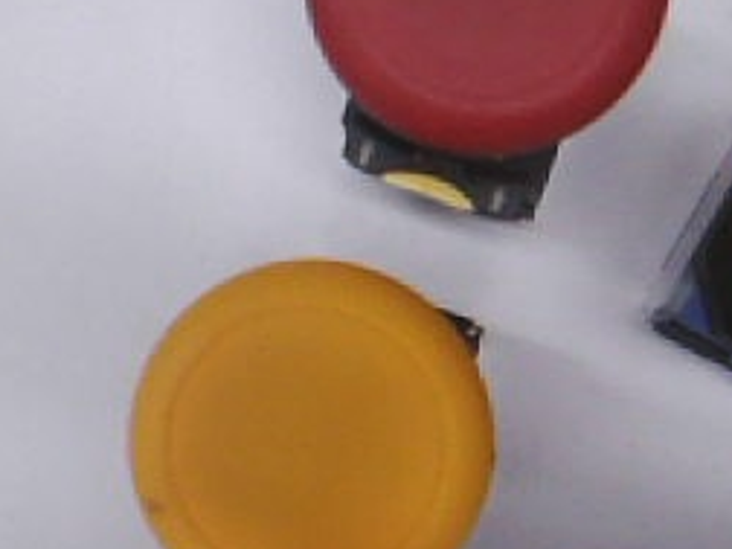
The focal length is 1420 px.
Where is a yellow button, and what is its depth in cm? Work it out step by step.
Position in the image: (312, 405)
Opposite edges: (135, 441), (492, 441)
Apparent size = 492 - 135 = 357 px
Physical size ≈ 3.8 cm
Distance from the camera = focal length * physical size / apparent size = 1420 * 3.8 / 357 = 15.1 cm
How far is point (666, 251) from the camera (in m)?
0.223
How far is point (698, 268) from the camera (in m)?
0.196
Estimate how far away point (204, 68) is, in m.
0.224
